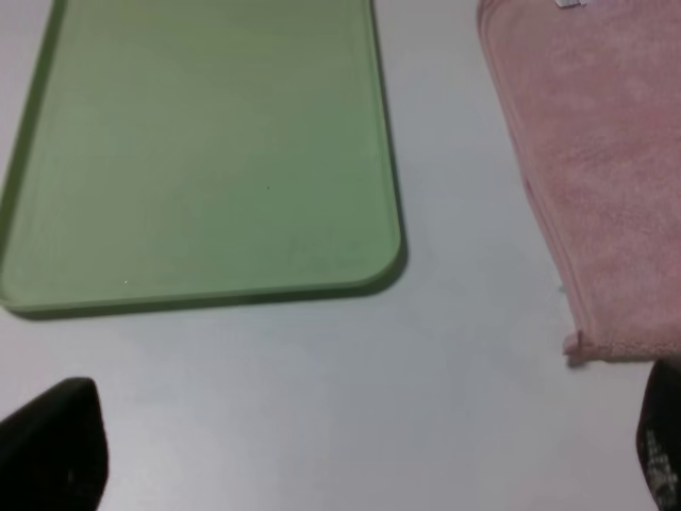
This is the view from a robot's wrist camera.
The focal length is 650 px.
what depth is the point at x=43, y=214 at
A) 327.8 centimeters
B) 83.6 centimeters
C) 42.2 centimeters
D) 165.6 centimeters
C
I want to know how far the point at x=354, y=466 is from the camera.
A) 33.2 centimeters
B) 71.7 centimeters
A
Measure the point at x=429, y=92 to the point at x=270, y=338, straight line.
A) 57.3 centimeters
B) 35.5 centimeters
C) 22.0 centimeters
C
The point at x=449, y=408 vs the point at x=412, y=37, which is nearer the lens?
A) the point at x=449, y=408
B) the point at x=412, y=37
A
